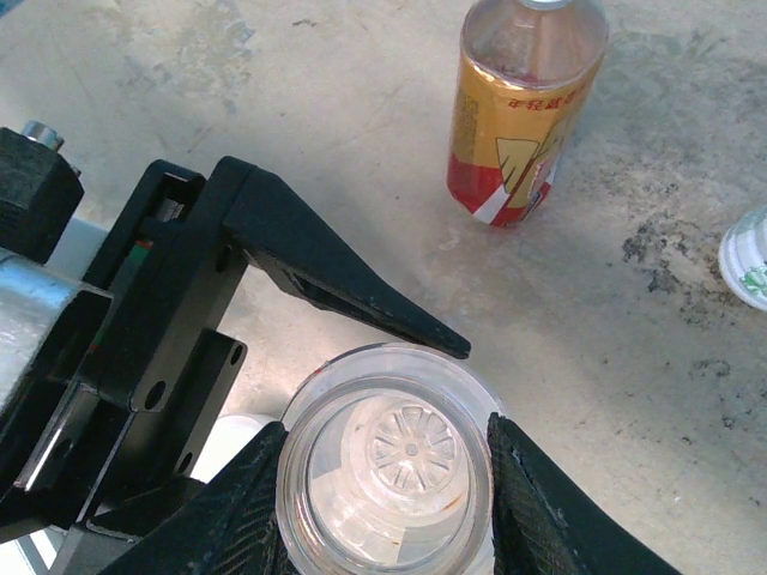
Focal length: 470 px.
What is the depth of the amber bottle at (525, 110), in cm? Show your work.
True size ≈ 6.1 cm
Opposite edges: (454, 104), (577, 116)
Size in the image = √((577 − 454)² + (116 − 104)²) = 124 px
Depth = focal length × true size / size in the image = 470 × 6.1 / 124 = 23.1 cm
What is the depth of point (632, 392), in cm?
28.7
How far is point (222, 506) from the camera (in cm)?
6.2
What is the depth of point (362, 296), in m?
0.126
